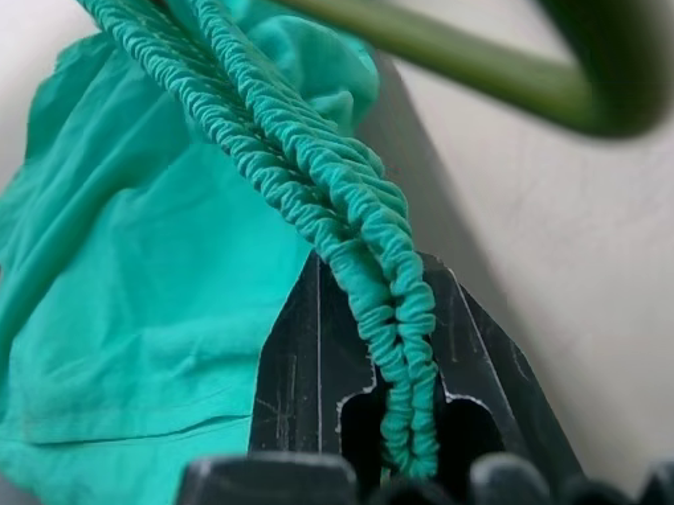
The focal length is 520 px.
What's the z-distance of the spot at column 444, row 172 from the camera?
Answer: 18.7cm
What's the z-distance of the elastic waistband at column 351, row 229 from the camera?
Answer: 7.1cm
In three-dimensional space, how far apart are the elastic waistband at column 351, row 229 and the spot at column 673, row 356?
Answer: 10.8cm
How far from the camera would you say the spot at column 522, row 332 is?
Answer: 15.2cm
